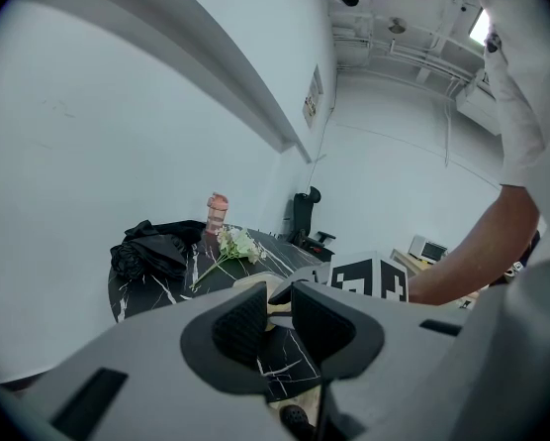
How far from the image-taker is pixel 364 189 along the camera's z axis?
1.614 metres

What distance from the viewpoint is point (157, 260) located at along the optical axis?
0.915ft

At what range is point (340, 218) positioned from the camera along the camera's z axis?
175.1cm

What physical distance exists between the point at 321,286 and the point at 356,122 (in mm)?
2173

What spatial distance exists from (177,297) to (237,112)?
829 millimetres

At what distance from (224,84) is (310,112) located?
3.276 ft

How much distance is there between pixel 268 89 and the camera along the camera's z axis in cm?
57.4

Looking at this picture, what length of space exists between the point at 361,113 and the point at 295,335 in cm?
228.2

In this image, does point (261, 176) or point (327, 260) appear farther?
point (327, 260)

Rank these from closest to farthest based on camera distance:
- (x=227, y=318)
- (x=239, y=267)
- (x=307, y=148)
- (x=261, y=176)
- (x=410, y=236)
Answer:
(x=227, y=318), (x=239, y=267), (x=261, y=176), (x=307, y=148), (x=410, y=236)

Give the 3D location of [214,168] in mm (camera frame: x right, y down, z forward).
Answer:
(-306, -256, 693)

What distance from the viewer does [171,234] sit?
0.401 meters

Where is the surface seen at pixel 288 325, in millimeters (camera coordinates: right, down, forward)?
(19, 150, 190)

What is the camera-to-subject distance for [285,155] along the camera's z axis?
4.071 feet

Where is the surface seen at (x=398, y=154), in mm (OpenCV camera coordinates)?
(1507, -790, 1411)

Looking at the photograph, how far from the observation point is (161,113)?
1.200 ft

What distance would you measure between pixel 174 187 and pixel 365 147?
1.978m

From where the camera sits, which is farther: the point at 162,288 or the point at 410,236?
the point at 410,236

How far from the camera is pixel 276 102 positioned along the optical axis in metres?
0.676

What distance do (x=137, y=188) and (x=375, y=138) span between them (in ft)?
7.301

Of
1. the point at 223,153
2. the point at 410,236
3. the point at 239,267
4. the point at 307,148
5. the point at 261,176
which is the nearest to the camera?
the point at 239,267

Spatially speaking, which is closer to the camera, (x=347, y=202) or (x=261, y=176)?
(x=261, y=176)

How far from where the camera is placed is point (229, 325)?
2.68 inches
